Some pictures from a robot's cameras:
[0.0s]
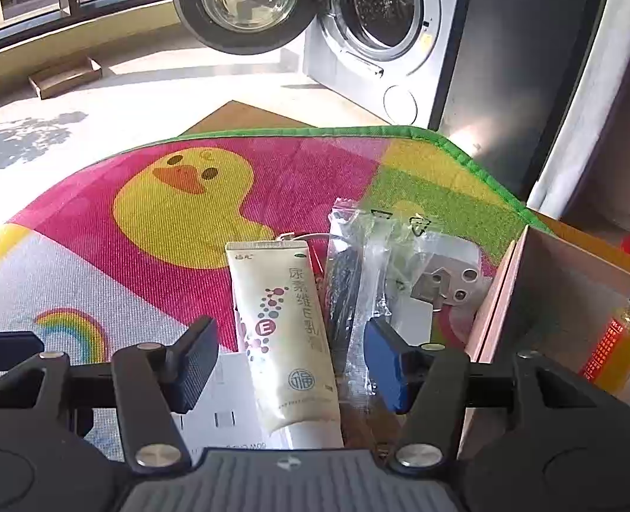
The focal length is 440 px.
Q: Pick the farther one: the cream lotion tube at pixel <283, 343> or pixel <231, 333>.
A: pixel <231, 333>
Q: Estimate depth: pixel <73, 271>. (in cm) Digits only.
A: 25.3
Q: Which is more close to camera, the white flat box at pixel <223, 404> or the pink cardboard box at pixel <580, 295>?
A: white flat box
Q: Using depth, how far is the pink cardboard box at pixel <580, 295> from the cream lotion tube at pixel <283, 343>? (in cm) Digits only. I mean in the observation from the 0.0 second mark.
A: 17.6
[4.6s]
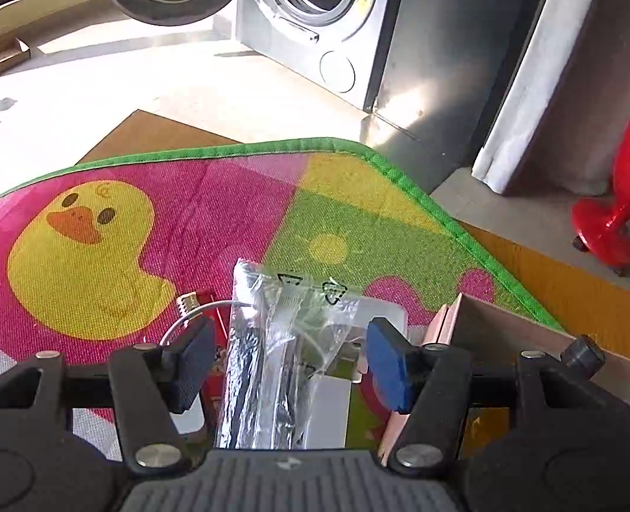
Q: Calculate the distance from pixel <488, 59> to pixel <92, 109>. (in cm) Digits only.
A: 113.9
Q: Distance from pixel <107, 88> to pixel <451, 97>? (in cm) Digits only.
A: 107.0
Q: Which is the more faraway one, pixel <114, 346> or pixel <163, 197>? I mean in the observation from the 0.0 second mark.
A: pixel <163, 197>
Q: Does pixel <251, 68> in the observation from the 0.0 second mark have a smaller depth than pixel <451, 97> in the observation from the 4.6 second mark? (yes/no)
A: no
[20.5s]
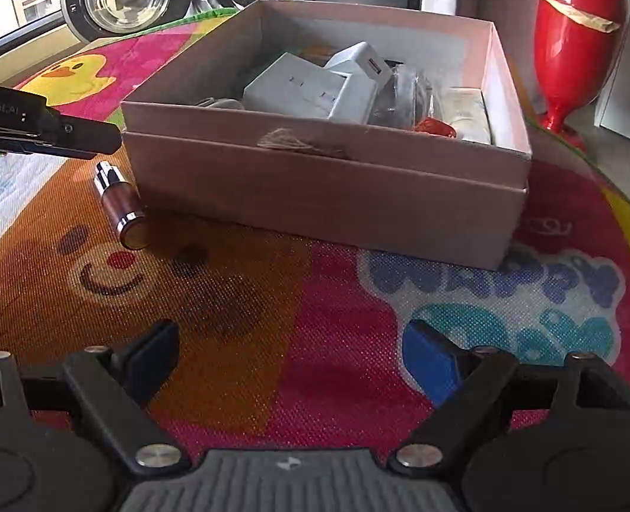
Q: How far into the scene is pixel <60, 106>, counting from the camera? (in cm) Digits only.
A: 34.4
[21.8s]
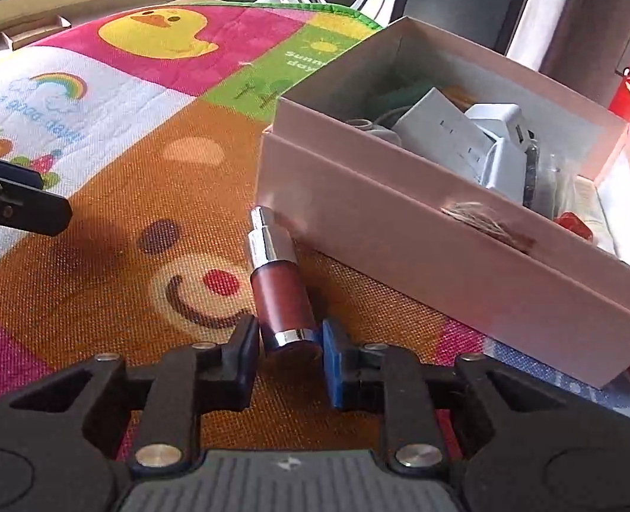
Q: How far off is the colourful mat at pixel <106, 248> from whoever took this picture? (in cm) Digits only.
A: 18.8
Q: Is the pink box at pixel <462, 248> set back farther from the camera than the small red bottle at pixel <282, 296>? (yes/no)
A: yes
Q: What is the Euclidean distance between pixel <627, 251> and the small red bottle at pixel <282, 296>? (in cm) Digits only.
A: 20.1
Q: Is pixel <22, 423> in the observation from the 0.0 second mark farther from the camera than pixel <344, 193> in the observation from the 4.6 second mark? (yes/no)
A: no
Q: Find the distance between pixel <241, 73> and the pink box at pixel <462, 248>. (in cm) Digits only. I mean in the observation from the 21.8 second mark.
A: 23.9
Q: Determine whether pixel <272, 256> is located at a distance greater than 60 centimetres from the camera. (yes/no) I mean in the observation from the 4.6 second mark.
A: no
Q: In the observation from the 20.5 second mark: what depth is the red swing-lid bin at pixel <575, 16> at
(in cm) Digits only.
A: 82.4
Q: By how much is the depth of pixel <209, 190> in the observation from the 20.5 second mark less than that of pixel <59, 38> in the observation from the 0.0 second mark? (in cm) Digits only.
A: 126.3
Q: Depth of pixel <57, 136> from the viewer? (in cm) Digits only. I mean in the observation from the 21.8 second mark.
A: 23.4
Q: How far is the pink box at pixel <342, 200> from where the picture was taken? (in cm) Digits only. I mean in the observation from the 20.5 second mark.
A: 20.1
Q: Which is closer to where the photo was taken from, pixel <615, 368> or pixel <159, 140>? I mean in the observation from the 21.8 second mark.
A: pixel <615, 368>
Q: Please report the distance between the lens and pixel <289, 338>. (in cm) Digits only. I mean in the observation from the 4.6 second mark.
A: 19.0
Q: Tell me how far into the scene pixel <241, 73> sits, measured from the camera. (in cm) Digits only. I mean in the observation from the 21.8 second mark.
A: 32.4
